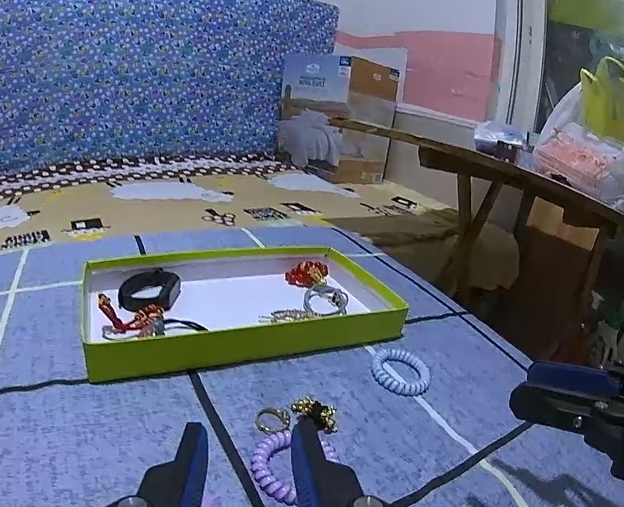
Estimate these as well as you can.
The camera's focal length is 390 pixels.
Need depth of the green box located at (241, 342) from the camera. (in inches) ~10.7 inches
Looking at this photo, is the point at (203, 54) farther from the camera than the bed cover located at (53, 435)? Yes
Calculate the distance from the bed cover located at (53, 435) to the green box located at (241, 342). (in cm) ~14.8 centimetres
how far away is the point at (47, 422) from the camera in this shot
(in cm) ~18.0 centimetres
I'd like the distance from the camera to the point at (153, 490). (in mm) ~71 millimetres
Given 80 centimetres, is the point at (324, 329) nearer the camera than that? Yes
